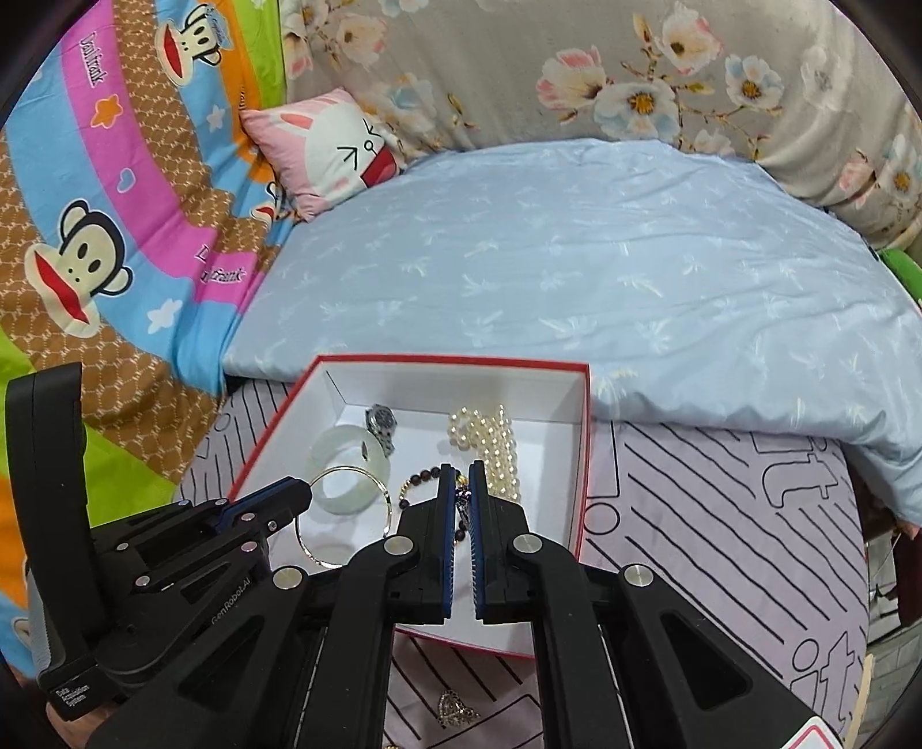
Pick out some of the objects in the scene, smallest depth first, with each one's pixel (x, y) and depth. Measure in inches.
pearl necklace: [492, 438]; 9.9 in
white box: [547, 404]; 10.5 in
pale jade bangle: [324, 453]; 11.1 in
silver wristwatch: [381, 422]; 11.7 in
light blue quilt: [693, 290]; 12.4 in
pink rabbit pillow: [324, 150]; 25.9 in

